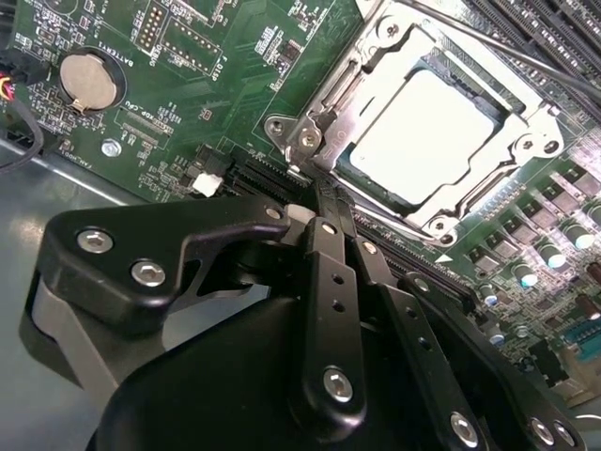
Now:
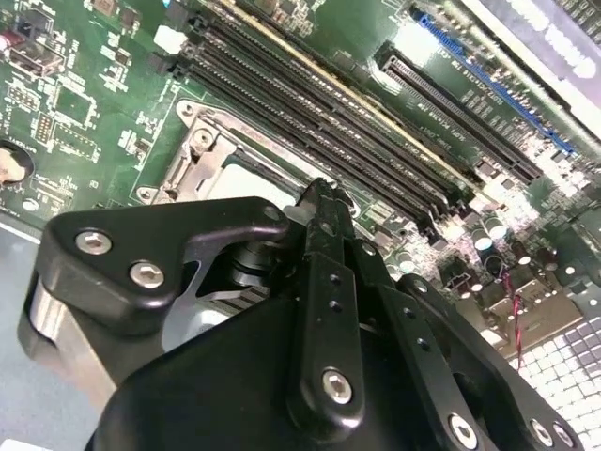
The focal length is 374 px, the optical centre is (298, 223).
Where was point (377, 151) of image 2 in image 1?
out of view
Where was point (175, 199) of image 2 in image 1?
[324, 130]
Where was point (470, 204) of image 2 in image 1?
out of view
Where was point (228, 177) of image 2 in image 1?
[411, 92]
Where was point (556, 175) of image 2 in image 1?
out of view
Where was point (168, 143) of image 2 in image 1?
[326, 46]
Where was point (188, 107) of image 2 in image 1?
out of view
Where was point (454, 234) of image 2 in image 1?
out of view
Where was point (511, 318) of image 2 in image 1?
out of view
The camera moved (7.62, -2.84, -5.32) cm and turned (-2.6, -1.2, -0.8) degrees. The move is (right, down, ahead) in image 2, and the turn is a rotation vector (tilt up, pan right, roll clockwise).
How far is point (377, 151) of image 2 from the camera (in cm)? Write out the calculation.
Same point in image 1: out of view, so can't triangulate
Depth by eye ≈ 17.4 cm
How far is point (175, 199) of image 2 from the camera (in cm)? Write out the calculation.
Same point in image 1: (324, 130)
Lens distortion: small
Corrected for the turn = (324, 130) rotated by (2.6, 1.2, 0.8) degrees = (334, 112)
Shift in x = 334 - 175 = 159 px
Pixels from centre = 334 - 298 = 36 px
Depth = (focal length × move right - pixels from centre × move ahead) / shift = (374 × 7.62 - 36 × (-5.32)) / 159 = (2849.88 - (-191.52)) / 159 = 3041.4 / 159 = 19.1 cm
